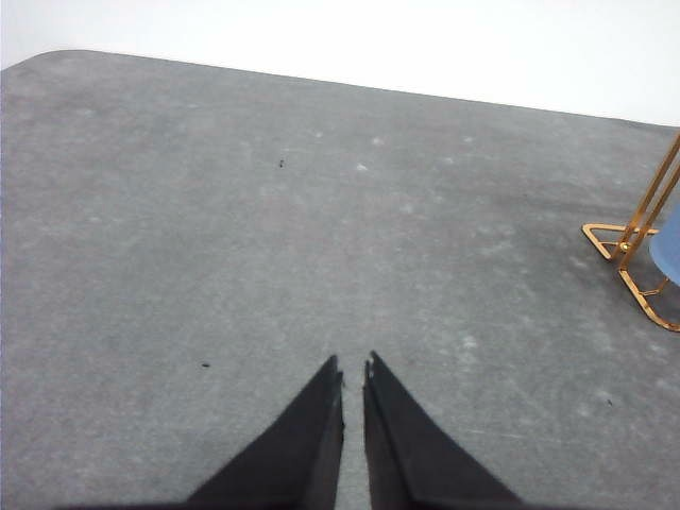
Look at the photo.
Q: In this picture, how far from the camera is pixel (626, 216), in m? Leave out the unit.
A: 0.461
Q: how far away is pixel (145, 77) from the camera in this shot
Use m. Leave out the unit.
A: 0.614
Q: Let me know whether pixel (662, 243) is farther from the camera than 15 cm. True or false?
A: True.
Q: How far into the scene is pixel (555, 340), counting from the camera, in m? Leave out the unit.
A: 0.306
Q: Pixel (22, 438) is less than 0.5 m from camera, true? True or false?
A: True.
